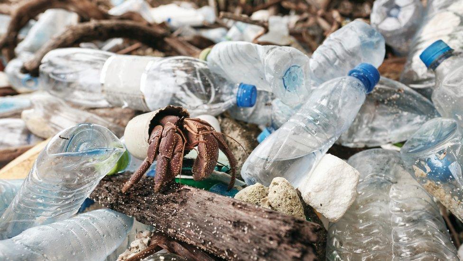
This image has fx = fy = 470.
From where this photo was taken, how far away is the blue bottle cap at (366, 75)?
Around 56.8cm

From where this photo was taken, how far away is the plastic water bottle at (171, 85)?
Around 64.0cm

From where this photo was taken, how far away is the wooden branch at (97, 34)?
Around 81.0cm

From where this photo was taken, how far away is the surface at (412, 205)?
Around 53.6cm

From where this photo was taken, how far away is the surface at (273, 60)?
Around 58.1cm

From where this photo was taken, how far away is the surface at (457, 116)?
Around 54.9cm

